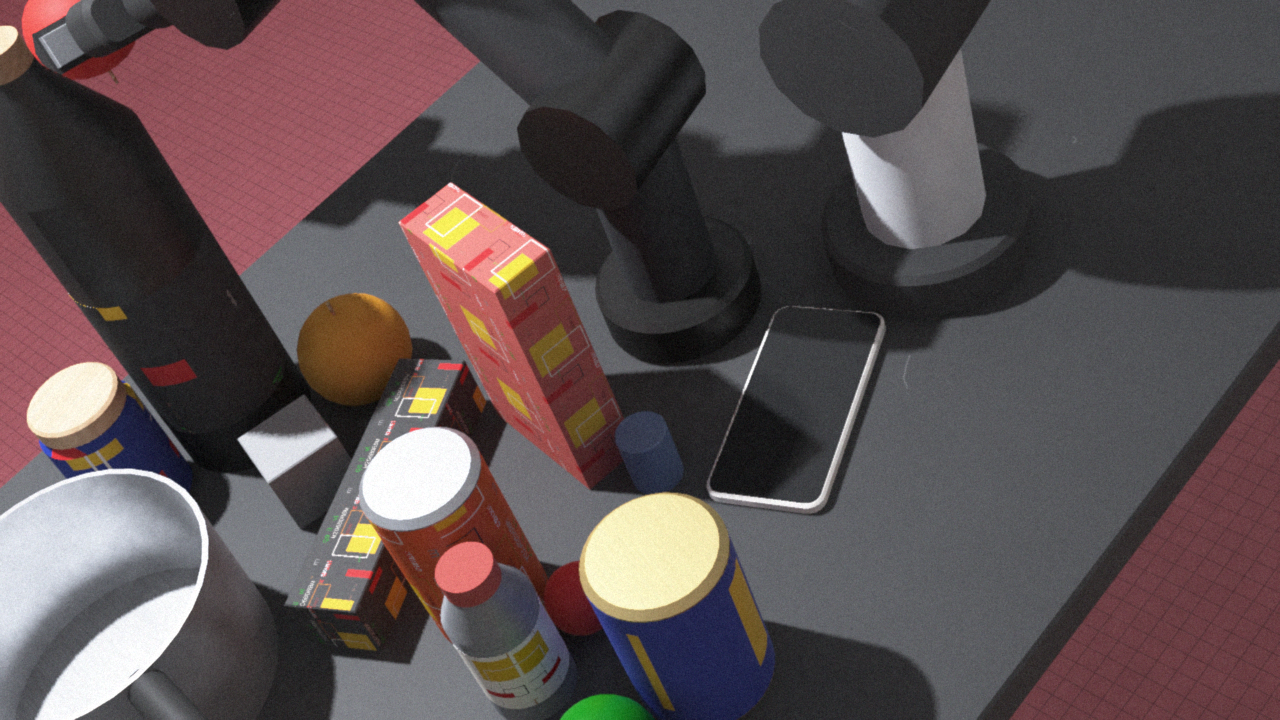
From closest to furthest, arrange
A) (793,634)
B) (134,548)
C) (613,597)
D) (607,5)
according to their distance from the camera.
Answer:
(613,597), (793,634), (134,548), (607,5)

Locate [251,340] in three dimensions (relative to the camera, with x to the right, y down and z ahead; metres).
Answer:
(-0.236, -0.012, 1.029)

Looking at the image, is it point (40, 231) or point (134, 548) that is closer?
point (40, 231)

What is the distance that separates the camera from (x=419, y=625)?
3.123ft

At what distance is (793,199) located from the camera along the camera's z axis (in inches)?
43.34

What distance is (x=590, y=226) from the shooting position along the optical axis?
3.732ft

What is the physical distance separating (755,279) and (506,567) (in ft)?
0.904

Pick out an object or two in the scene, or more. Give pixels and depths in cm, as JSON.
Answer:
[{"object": "can", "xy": [678, 608], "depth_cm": 77.9}, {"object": "cube", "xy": [299, 459], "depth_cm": 99.7}]

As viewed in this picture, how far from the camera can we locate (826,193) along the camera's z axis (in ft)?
3.596

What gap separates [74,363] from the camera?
271.8cm

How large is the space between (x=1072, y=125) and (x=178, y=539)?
0.608 m

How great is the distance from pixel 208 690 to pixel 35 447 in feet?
6.057

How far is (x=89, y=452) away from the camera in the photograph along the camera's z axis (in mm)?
999

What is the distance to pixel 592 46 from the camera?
0.915m

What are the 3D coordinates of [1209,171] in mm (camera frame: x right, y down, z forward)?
(342, -113, 1018)

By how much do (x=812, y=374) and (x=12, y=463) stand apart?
6.353ft

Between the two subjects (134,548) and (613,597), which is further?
(134,548)

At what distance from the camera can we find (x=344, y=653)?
0.953 m
